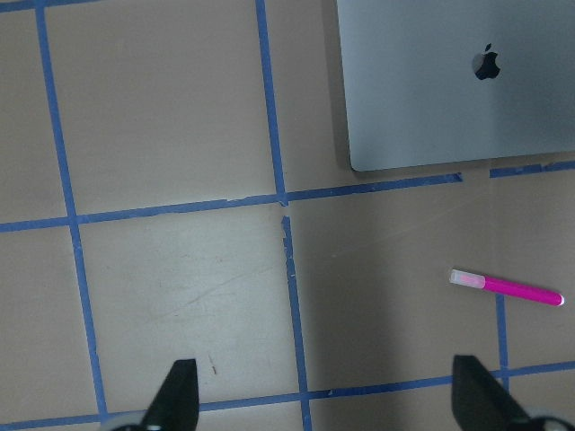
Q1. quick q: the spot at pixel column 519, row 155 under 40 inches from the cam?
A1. yes

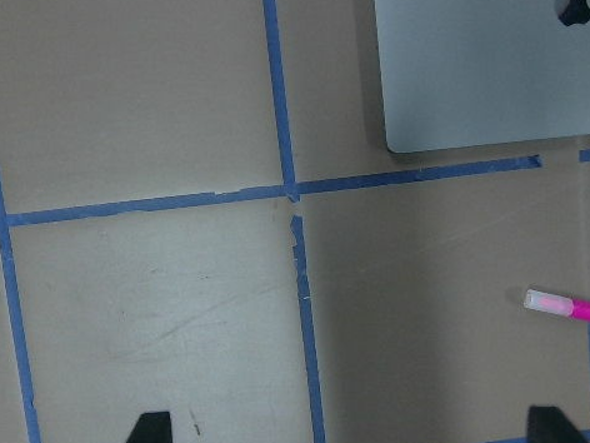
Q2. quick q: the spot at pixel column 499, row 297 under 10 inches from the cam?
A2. no

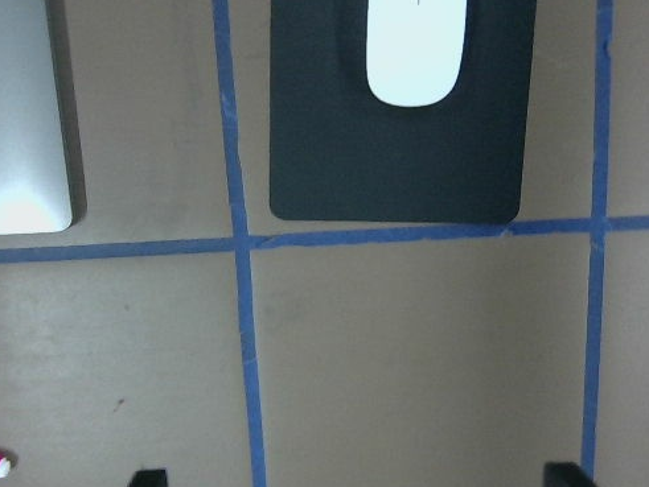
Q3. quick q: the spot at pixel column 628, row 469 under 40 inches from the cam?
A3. yes

